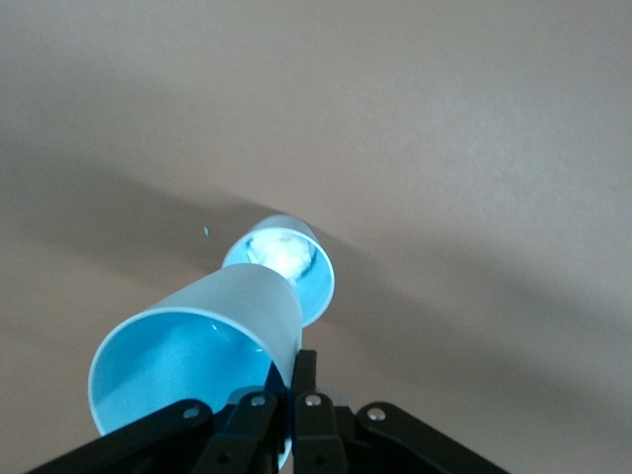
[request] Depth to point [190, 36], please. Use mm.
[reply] 286 mm, roughly.
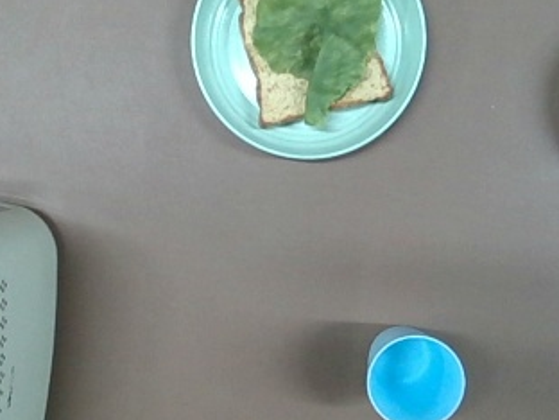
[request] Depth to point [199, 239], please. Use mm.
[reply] 628 mm, roughly.
